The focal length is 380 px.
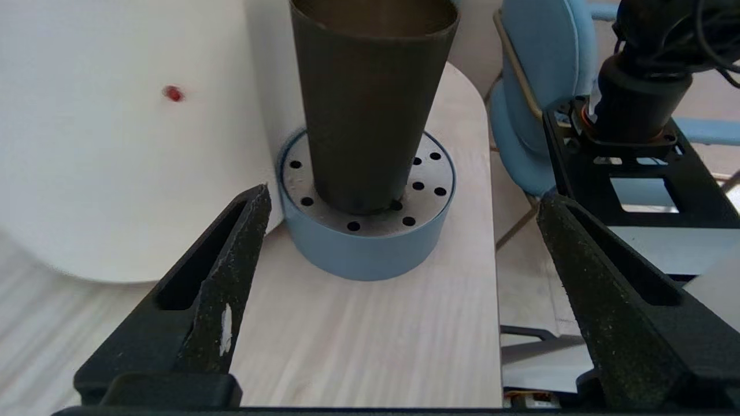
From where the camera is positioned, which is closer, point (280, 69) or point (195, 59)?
point (195, 59)

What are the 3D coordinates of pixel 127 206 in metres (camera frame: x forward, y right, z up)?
(0.183, -0.119, 0.002)

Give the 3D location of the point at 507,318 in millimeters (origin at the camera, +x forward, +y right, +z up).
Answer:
(999, 365, -287)

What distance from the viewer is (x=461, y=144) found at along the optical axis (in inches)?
14.45

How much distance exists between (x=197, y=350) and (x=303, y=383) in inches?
6.16

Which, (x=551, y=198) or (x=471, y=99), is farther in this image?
(x=471, y=99)

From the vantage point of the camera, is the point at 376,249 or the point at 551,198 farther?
the point at 376,249

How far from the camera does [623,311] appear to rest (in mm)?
81

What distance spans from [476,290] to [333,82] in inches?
6.83

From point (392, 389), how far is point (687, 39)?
1.272ft

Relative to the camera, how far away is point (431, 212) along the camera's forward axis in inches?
9.39

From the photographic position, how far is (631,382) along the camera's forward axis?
0.08 metres

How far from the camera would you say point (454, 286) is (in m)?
0.26

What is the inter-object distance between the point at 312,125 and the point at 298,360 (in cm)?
13.7

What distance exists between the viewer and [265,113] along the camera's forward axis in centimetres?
20.7

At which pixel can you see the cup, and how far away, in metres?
[370,99], 0.166 metres

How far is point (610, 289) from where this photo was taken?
8.5 cm

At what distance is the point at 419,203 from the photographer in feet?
0.80
